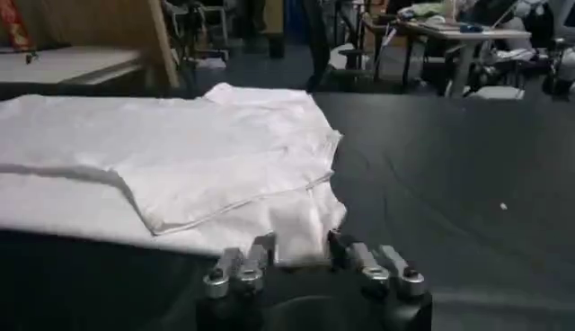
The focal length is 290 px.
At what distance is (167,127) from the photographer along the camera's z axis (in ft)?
1.362

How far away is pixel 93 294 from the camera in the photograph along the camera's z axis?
0.197 meters

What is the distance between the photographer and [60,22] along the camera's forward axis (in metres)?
1.341

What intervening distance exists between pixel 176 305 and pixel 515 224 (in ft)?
0.911

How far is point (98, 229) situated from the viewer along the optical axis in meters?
0.240

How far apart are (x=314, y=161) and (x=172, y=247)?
163 mm

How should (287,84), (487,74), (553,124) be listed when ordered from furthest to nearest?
(287,84), (487,74), (553,124)

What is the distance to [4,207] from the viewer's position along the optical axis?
0.265 meters

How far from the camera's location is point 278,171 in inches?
11.55

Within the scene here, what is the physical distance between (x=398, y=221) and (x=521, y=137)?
280mm

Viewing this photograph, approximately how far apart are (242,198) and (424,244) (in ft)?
0.507

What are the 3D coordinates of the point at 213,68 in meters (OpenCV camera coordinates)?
(-1.154, -1.520, 4.423)

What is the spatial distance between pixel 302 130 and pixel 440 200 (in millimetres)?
190

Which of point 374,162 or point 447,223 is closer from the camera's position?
point 447,223

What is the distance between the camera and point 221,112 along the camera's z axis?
45.7 centimetres

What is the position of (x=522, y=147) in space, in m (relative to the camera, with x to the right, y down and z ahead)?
(0.299, -0.029, 0.372)

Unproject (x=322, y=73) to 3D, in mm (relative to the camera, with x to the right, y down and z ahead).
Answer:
(173, -495, 1511)

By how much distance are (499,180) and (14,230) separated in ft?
1.532

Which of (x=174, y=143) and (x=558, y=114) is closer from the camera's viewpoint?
(x=174, y=143)

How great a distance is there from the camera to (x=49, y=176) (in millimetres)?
307

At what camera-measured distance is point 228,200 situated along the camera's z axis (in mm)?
256

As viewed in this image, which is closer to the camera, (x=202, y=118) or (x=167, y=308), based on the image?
(x=167, y=308)

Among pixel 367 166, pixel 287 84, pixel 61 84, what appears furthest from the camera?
pixel 287 84
